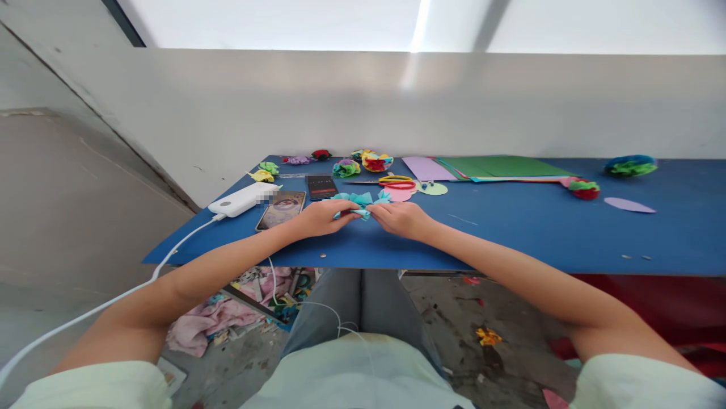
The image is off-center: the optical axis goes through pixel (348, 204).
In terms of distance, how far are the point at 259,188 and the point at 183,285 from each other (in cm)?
29.0

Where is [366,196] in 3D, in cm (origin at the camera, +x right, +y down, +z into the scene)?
(4.4, -2.6, 42.7)

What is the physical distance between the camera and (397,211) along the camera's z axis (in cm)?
28.3

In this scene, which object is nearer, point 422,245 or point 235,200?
point 422,245

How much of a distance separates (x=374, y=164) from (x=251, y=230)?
406 mm

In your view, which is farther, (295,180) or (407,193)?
(295,180)

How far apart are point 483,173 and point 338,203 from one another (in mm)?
555

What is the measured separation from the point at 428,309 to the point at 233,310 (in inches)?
39.47

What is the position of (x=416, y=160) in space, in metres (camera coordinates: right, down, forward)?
(0.256, -0.216, 0.672)

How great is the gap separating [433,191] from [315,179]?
0.335 m

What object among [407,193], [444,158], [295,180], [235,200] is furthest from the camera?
[444,158]

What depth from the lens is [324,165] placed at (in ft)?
2.176

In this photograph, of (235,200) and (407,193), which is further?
(407,193)

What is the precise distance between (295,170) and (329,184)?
18.5 cm

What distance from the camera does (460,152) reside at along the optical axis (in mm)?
725

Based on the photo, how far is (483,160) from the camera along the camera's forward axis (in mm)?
697

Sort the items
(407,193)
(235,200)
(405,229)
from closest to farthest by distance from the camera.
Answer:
(405,229), (235,200), (407,193)

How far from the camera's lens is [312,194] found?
17.94 inches

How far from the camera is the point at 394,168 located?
62.1 centimetres

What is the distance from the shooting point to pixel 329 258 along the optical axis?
0.966 feet

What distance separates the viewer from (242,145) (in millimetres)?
712

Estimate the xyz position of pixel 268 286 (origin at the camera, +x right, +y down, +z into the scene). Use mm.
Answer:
(-416, 568, 934)

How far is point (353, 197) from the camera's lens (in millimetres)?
415
